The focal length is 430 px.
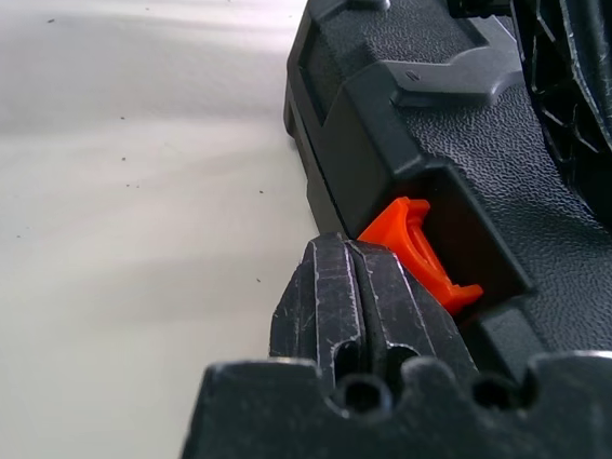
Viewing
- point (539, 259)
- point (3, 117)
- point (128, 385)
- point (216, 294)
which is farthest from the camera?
point (3, 117)

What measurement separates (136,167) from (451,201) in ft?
0.373

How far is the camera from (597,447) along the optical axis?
0.049 metres

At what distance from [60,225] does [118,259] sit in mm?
24

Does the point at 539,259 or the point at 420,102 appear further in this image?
the point at 420,102

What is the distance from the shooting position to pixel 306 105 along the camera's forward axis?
14.8 cm

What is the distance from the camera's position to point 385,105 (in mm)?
115

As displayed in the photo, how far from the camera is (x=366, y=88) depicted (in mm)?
120

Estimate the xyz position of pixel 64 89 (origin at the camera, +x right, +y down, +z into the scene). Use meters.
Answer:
(-0.099, -0.058, 0.179)

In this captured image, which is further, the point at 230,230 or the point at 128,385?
the point at 230,230

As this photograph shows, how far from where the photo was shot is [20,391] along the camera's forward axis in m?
0.108

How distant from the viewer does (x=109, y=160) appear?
0.523ft

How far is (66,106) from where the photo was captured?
0.568 feet

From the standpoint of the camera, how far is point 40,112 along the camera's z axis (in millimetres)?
169

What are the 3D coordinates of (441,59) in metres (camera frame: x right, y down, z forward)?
(0.042, -0.052, 0.131)

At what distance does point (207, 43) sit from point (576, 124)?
0.577 ft

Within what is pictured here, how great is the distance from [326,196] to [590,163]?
7.3cm

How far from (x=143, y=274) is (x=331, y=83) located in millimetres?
82

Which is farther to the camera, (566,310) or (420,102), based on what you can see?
(420,102)

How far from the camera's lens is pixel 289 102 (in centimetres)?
16.8

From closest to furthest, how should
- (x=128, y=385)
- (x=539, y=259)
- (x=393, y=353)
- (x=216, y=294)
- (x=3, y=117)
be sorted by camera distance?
(x=393, y=353), (x=539, y=259), (x=128, y=385), (x=216, y=294), (x=3, y=117)

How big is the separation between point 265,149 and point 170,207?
48mm

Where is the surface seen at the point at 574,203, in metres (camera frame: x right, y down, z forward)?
(0.065, -0.006, 0.103)
